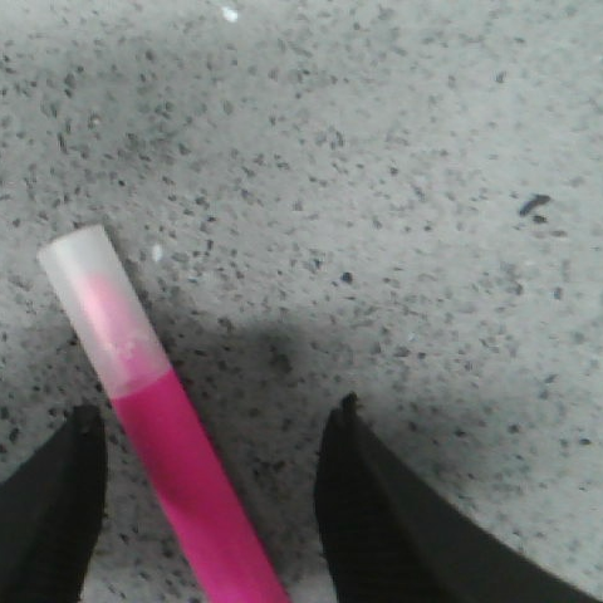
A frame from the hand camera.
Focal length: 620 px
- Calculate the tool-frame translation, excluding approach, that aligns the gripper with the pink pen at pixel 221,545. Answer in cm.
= right by 0.1 and down by 2.8
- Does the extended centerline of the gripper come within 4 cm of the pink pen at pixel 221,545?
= yes
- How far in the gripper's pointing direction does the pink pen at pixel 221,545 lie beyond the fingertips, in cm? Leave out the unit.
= 0.6
